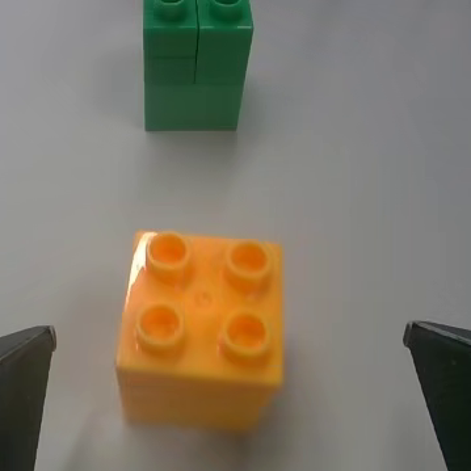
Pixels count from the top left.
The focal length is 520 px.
the green brick seen at (225, 20) or the yellow-orange cube seen at (198, 353) in front: the yellow-orange cube
the yellow-orange cube seen at (198, 353) real width: 1.2 inches
